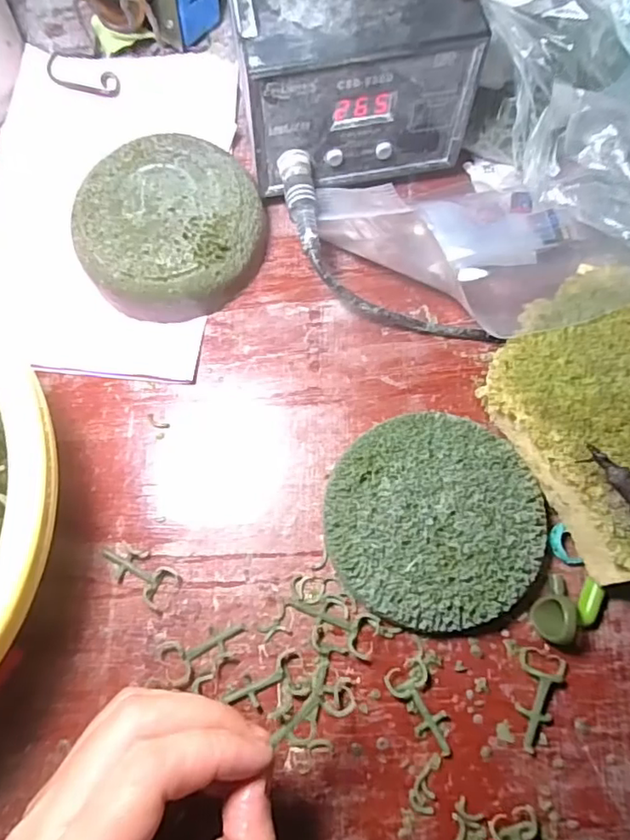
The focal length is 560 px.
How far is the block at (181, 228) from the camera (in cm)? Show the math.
Endpoints: (71, 228), (267, 228)
True size ≈ 11.2 cm
Apparent size = 267 - 71 = 196 px
Depth = focal length * true size / apparent size = 560 * 11.2 / 196 = 32.0 cm
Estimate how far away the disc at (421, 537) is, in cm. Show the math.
Endpoints: (323, 523), (546, 523)
True size ≈ 11.2 cm
Apparent size = 546 - 323 = 223 px
Depth = focal length * true size / apparent size = 560 * 11.2 / 223 = 28.1 cm
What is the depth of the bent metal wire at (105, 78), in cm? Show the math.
Endpoints: (45, 67), (121, 85)
True size ≈ 5.0 cm
Apparent size = sqrt((121 - 45)^2 + (85 - 67)^2) = 78 px
Depth = focal length * true size / apparent size = 560 * 5.0 / 78 = 35.9 cm
